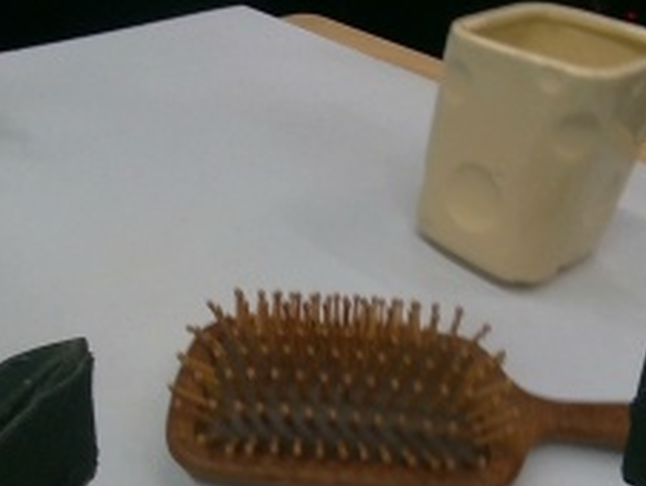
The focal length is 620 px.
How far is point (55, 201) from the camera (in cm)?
36.1
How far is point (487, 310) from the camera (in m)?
0.302
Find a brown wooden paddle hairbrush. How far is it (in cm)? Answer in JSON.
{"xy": [333, 398], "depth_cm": 21.5}
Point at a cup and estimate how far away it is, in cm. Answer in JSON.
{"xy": [555, 81], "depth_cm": 24.4}
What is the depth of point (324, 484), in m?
0.212
